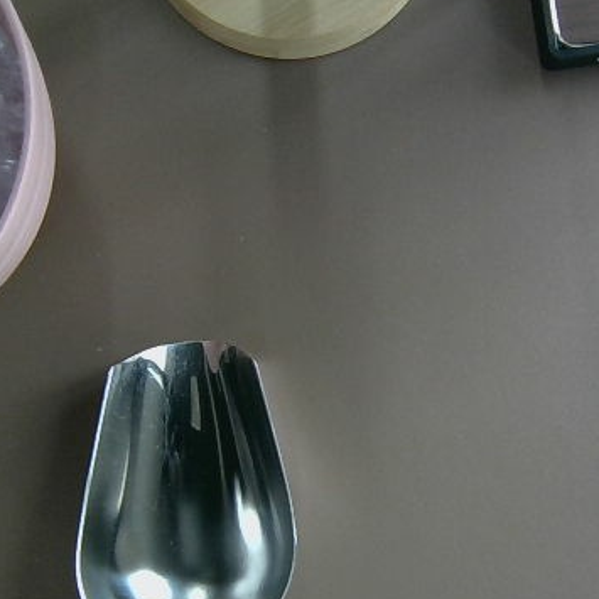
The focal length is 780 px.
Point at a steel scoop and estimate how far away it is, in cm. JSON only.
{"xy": [189, 500], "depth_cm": 36.4}
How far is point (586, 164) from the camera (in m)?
0.402
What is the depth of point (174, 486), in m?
0.365
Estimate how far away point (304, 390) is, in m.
0.393
